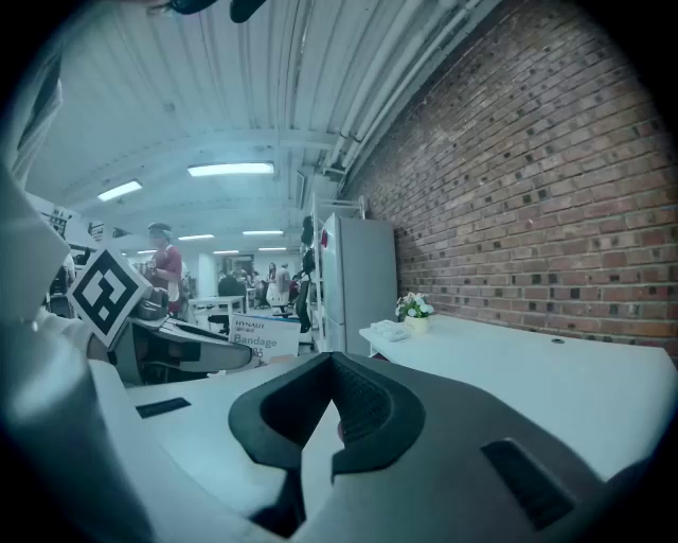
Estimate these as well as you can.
The distance from the camera to the point at (396, 317) is 4.2 feet.
The point at (212, 328) sits 7.9 feet from the camera.
As the crow flies, the point at (342, 292) to the point at (212, 328) is 9.2 feet.
The point at (239, 305) is at a depth of 8.2 feet.
The z-distance from the camera to the point at (342, 292) is 3.8 feet.
Depth-wise, the point at (291, 132) exceeds the point at (377, 244) by 0.9 feet.
In the real scene, the point at (464, 193) and the point at (239, 305) are separated by 10.4 feet, point to point.
